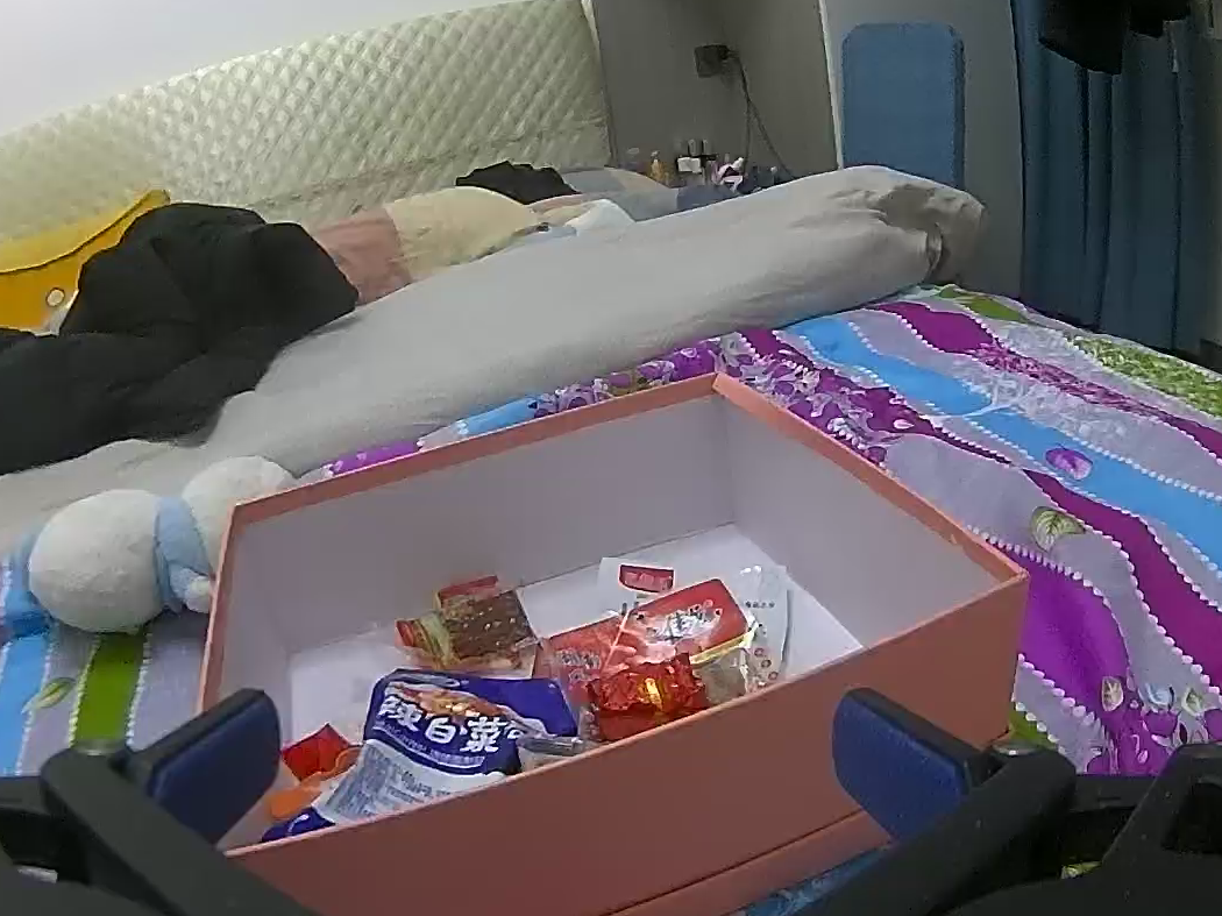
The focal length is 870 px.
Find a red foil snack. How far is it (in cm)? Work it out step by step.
Location: (644, 697)
Edge pixels: (594, 712), (698, 677)
Apparent size = √((698 − 594)² + (712 − 677)²) = 110 px
Physical size ≈ 5.2 cm
Depth = focal length × physical size ÷ apparent size = 870 × 5.2 ÷ 110 = 41.1 cm
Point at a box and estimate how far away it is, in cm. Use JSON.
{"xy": [675, 824], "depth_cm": 29.4}
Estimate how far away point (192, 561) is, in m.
0.577
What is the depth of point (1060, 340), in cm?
80.2
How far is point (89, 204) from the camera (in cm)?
171.5
